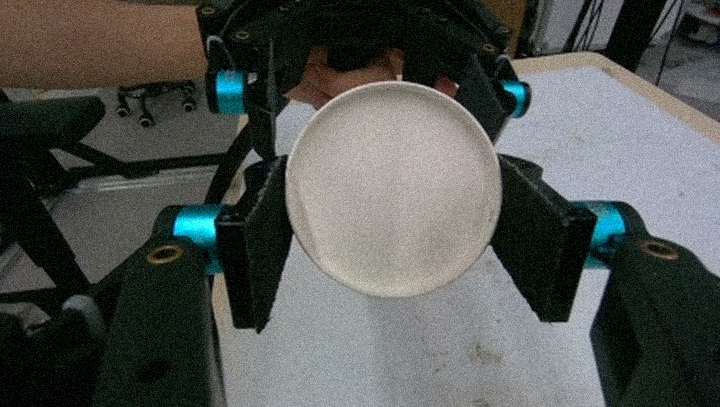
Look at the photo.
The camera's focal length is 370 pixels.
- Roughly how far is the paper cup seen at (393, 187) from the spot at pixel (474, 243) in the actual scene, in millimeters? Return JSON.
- {"result_mm": 26}
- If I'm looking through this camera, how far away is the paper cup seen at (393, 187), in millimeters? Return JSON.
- {"result_mm": 99}
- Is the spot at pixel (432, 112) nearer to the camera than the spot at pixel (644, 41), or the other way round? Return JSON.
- {"result": "spot at pixel (432, 112)"}
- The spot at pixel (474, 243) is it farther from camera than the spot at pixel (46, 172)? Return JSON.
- {"result": false}
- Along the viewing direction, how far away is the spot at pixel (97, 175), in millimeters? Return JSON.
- {"result_mm": 1618}
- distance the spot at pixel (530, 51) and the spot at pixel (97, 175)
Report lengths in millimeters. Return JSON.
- {"result_mm": 2170}
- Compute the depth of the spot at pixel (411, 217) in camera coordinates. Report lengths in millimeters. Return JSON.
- {"result_mm": 99}
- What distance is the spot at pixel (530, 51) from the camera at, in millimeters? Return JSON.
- {"result_mm": 1907}
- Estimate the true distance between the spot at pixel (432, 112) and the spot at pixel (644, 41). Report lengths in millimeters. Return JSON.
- {"result_mm": 1472}
